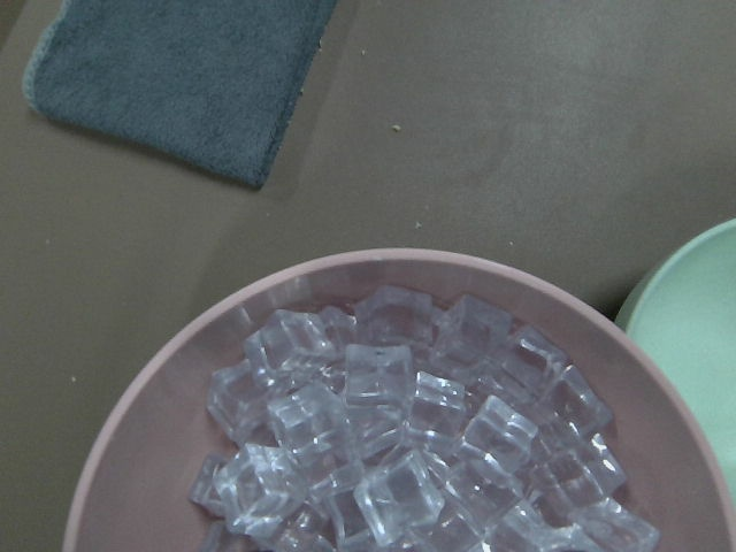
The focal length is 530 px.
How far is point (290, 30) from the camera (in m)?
0.260
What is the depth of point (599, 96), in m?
0.264
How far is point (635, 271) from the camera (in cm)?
25.8
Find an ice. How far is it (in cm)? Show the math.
Location: (397, 497)
Edge pixels: (364, 515), (430, 483)
Size in the image = sqrt((430 - 364)^2 + (515 - 483)^2) = 73 px
Physical size: about 2.7 cm
Depth = focal length * physical size / size in the image = 530 * 2.7 / 73 = 19.6 cm
